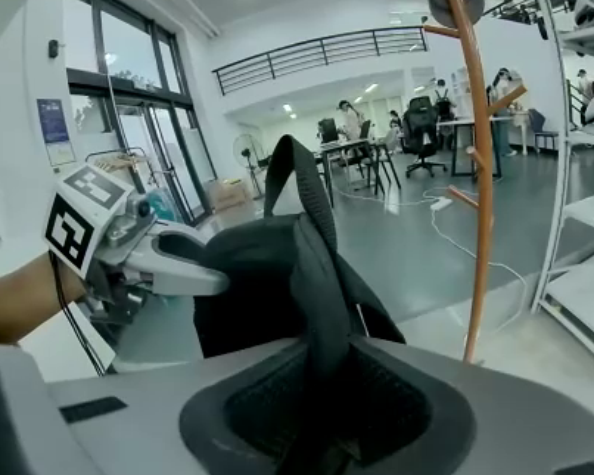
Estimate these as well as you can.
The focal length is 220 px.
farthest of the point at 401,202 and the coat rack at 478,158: The point at 401,202
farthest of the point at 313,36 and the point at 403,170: The point at 313,36
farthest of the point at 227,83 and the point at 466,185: The point at 227,83
